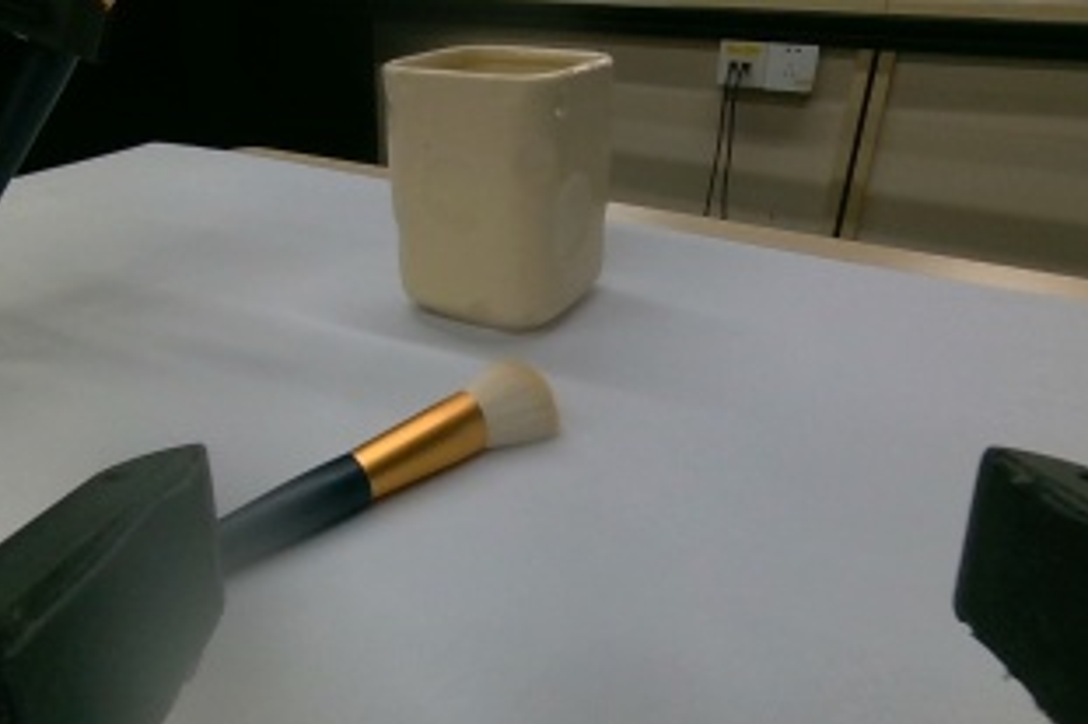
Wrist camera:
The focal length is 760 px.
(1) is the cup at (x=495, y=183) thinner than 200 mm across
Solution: Yes
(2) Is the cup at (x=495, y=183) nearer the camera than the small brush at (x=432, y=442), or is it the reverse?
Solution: The small brush
